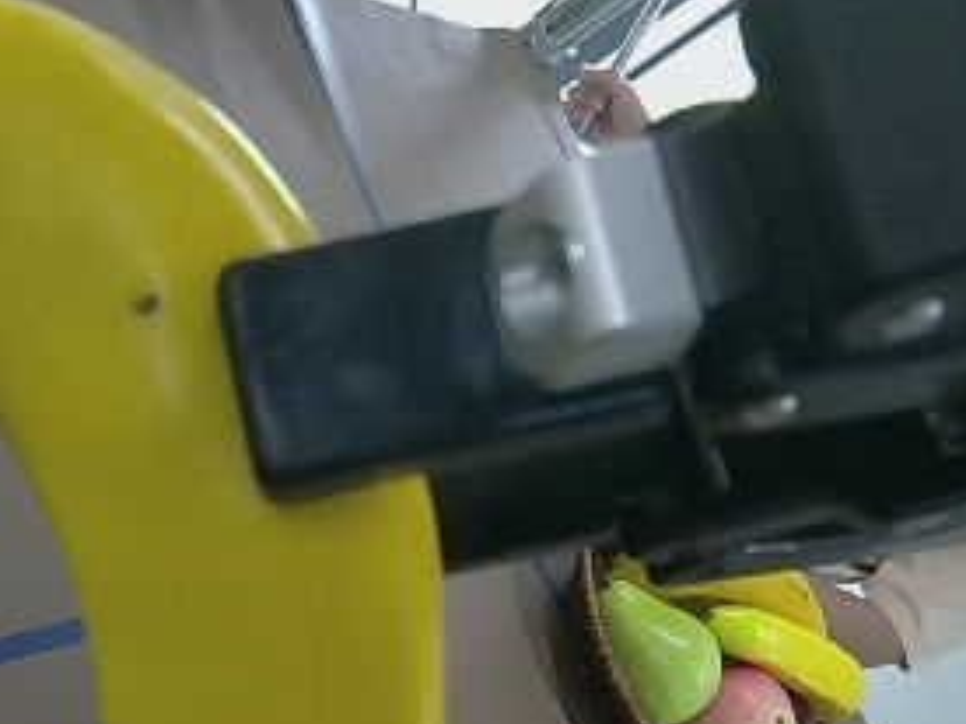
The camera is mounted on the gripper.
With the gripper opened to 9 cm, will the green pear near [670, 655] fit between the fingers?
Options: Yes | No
Yes
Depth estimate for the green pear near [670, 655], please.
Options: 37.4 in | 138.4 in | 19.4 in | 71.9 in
37.4 in
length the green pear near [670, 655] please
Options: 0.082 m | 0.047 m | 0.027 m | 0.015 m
0.082 m
